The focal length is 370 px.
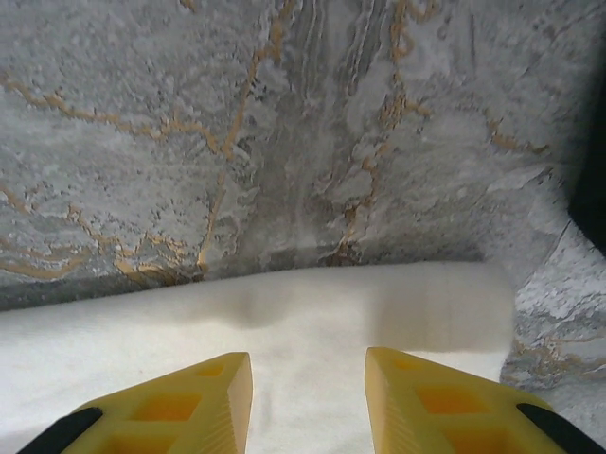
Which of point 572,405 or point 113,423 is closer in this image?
point 113,423

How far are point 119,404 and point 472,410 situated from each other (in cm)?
6.5

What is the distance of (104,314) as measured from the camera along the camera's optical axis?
102 millimetres

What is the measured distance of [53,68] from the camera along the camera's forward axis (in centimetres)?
8.8

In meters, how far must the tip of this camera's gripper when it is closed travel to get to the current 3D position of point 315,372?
0.016

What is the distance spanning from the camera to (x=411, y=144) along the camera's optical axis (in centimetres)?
9.4

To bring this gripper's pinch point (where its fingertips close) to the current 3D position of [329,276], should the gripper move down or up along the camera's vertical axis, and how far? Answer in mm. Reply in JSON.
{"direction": "up", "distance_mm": 22}

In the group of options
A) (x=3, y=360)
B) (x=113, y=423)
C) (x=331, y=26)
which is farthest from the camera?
(x=3, y=360)

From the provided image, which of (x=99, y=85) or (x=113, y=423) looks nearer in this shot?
(x=113, y=423)

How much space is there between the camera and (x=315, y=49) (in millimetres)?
86

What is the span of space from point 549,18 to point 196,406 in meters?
0.113

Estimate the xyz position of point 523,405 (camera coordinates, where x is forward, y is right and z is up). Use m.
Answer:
(0.063, 0.037, -0.030)

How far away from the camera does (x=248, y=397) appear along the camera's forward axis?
0.091 meters

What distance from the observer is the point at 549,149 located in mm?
94

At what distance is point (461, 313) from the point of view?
0.098 metres

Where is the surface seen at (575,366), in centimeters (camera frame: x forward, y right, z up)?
(11.8, 8.7, -4.5)

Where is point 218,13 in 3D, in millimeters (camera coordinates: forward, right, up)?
(84, -20, 49)

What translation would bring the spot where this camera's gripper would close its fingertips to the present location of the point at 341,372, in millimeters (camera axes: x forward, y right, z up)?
(14, 10, -7)

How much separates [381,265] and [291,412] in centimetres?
5.6

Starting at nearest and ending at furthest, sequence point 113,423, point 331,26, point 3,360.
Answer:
point 113,423, point 331,26, point 3,360

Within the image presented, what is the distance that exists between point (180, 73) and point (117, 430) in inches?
2.98

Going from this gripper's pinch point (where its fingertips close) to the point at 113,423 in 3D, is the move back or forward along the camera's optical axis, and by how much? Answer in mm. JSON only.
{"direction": "back", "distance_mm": 33}

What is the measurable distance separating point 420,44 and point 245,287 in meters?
0.076

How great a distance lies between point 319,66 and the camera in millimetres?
87

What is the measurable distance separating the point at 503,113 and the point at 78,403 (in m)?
0.148

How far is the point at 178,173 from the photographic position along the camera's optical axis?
3.81 inches
